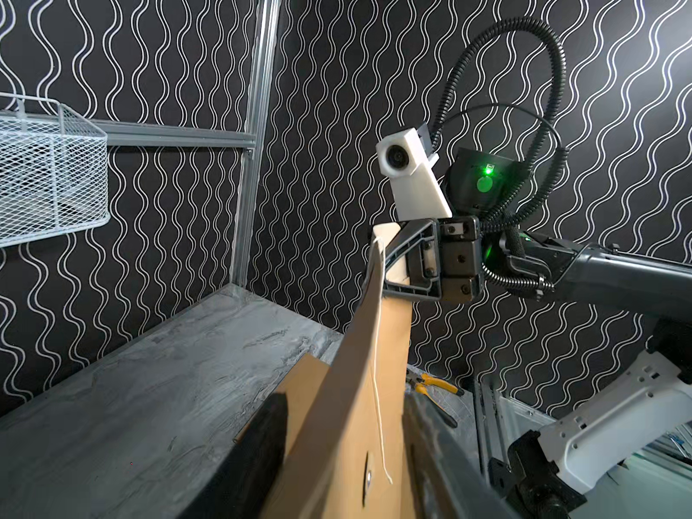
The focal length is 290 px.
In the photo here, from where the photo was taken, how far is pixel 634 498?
57.1 cm

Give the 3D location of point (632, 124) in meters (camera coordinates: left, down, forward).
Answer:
(-0.501, -0.221, 0.494)

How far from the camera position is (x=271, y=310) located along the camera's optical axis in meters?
0.813

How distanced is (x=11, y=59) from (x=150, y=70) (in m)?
0.185

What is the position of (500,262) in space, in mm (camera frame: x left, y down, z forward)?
(-142, 2, 267)

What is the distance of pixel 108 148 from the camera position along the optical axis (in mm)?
483

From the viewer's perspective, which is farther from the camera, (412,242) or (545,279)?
(545,279)

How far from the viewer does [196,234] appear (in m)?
0.727

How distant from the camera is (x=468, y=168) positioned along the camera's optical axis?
0.849 feet

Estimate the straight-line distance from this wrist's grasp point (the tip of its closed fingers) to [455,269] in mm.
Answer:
176

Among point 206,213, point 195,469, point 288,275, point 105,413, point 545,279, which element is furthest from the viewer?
point 288,275

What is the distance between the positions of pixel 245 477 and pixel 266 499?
0.015 metres

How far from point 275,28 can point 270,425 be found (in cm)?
85.2

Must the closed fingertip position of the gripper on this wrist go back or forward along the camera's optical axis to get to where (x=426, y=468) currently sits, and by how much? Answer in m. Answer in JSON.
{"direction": "back", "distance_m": 0.023}

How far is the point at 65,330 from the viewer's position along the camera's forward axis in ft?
1.665

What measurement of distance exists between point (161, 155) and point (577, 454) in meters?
0.827

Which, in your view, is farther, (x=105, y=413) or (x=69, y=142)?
(x=105, y=413)

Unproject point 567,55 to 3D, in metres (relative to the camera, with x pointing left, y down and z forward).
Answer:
(-0.394, -0.339, 0.496)

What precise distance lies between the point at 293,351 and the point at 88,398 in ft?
1.190

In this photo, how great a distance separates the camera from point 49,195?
31.2 cm

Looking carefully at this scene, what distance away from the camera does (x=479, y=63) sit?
0.549 m

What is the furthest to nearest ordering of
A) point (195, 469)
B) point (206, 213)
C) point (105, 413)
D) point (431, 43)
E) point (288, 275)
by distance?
point (288, 275) > point (206, 213) > point (431, 43) > point (105, 413) > point (195, 469)

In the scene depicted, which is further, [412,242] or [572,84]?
[572,84]

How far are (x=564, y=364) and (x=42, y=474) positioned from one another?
0.927m

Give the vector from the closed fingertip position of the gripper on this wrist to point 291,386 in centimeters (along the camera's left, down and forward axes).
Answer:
(11.3, 19.6, 50.9)

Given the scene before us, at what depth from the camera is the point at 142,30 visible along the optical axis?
0.465 meters

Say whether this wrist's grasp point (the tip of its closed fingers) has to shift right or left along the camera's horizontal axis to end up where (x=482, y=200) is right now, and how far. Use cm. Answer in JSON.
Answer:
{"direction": "right", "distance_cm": 12.6}
